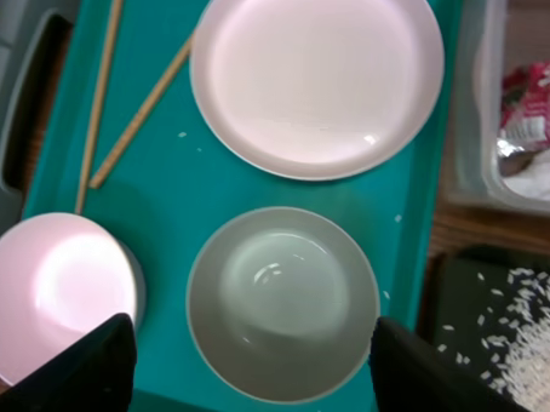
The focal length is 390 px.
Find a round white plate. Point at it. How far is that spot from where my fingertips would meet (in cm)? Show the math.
Where the fingertips would meet: at (250, 336), depth ≈ 9.5 cm
Round white plate: at (318, 59), depth ≈ 30.6 cm
Ahead = object depth - fingertip depth = 30.6 - 9.5 = 21.1 cm
Right of the fingertips ≈ 5.2 cm
Down from the fingertips ≈ -13.8 cm
Distance = √(ahead² + right² + down²) = √(21.1² + 5.2² + (-13.8)²) = 25.7 cm
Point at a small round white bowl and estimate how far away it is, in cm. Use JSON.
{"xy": [58, 280], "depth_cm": 30.2}
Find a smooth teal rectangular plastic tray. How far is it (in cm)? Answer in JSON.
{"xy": [179, 186], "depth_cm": 31.2}
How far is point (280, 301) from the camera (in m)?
0.286
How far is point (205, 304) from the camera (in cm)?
26.9
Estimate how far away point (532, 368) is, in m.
0.266
